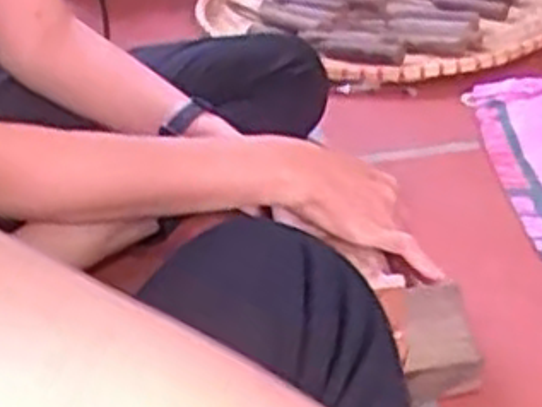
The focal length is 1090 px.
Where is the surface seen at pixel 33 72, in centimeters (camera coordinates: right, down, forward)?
(-20.3, -11.2, 94.8)

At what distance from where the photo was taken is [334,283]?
455 millimetres

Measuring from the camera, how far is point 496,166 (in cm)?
107.1

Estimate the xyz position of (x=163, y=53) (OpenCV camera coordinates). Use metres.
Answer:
(-0.101, -0.142, 1.035)

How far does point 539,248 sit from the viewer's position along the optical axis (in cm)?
92.5

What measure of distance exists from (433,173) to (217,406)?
792 millimetres

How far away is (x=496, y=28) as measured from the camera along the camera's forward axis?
1.29 m

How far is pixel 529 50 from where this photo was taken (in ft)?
3.99

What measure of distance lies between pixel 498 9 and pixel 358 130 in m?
0.26

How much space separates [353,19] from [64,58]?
518 mm

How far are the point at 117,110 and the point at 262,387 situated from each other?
634 mm

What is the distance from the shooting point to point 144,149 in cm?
76.7

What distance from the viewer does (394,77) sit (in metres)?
1.18

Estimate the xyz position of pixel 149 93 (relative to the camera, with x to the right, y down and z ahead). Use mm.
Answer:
(-102, -94, 929)

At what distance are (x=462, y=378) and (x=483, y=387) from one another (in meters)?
0.02

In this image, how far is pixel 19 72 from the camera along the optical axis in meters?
0.95

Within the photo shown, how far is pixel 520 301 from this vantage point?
0.88 meters

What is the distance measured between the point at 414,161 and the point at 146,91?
0.30 metres
